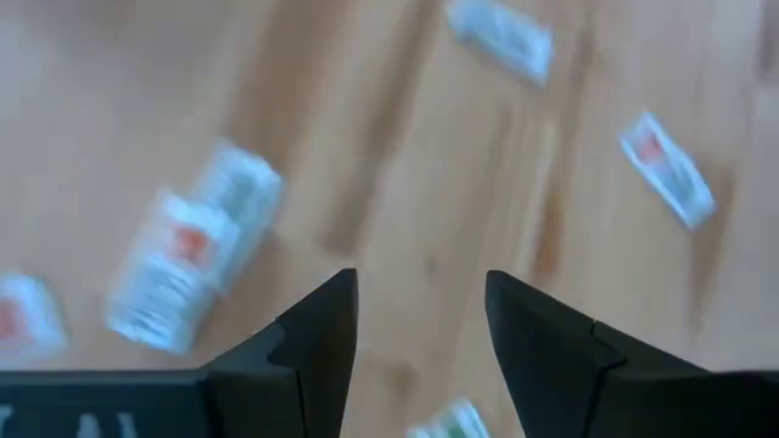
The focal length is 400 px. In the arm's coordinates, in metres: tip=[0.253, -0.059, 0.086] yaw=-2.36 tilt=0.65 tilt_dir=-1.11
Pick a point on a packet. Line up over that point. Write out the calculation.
Packet: pixel (183, 263)
Going straight down, the gripper lands at: (372, 308)
Offset right in the image ≈ -0.087 m
Offset up in the image ≈ 0.019 m
Image right, in the arm's axes = (cos(yaw), sin(yaw)) = (cos(-2.36), sin(-2.36)) = (-0.710, -0.704)
Image up, in the arm's axes = (-sin(yaw), cos(yaw)) = (0.704, -0.710)
Move = offset right × image right + offset up × image up = -0.087 × (-0.710, -0.704) + 0.019 × (0.704, -0.710) = (0.075, 0.048) m
Goal = tip + move = (0.253, -0.059) + (0.075, 0.048) = (0.328, -0.011) m
Distance to move = √(0.075² + 0.048²) = 0.089 m
Lined up to begin with (within 0.02 m)? 0.089 ≥ 0.02, so no
